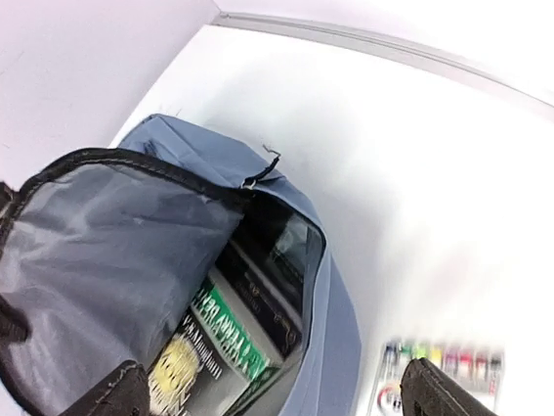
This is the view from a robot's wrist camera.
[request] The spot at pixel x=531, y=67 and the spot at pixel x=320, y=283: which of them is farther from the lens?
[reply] spot at pixel x=531, y=67
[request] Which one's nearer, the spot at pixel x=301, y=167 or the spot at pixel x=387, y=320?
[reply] spot at pixel x=387, y=320
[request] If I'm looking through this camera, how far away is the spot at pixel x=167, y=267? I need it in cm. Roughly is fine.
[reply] 26
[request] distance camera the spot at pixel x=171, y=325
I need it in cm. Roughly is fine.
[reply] 27
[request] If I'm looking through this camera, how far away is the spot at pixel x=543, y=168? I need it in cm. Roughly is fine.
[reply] 23
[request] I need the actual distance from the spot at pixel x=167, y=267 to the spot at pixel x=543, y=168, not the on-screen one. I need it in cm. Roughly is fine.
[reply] 33
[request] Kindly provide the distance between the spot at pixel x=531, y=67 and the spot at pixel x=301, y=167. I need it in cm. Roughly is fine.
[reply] 27
